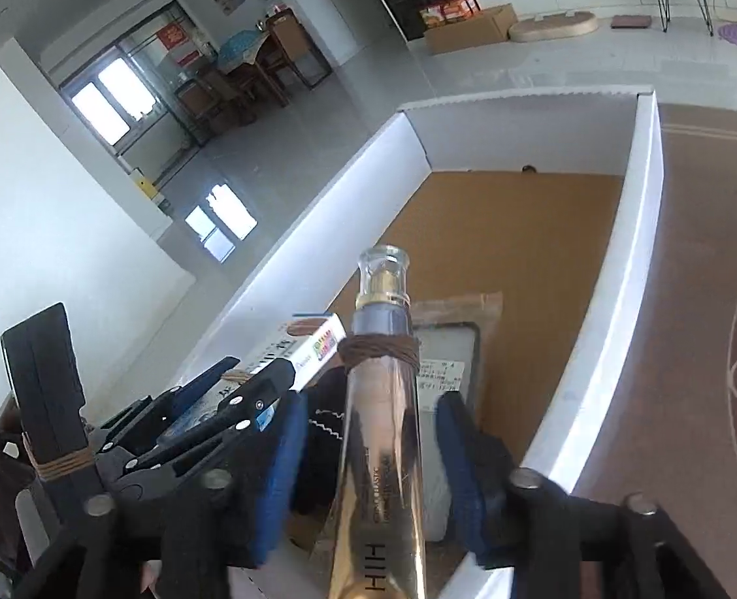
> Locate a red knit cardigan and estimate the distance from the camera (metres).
Not found
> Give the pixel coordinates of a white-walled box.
<634, 256>
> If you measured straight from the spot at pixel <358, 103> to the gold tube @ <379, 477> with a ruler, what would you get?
3.175 m
